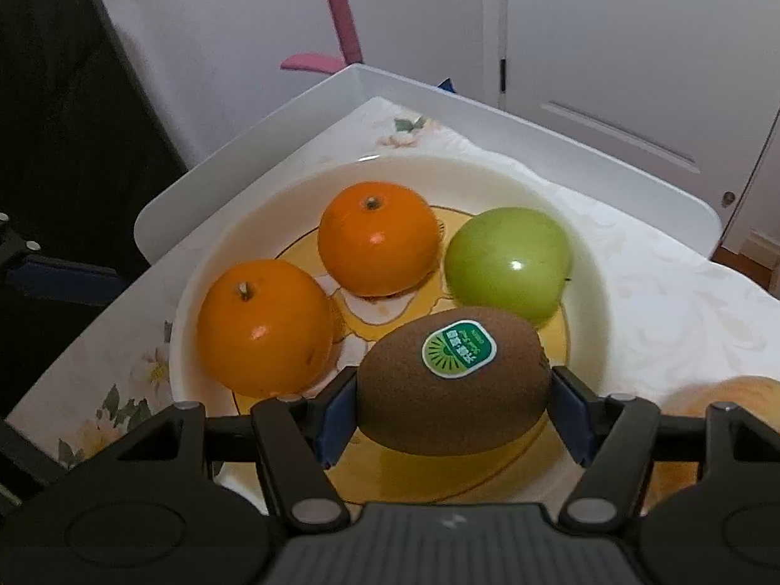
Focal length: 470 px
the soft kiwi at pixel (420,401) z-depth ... 11.8 cm
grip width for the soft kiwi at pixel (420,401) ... 5.3 cm
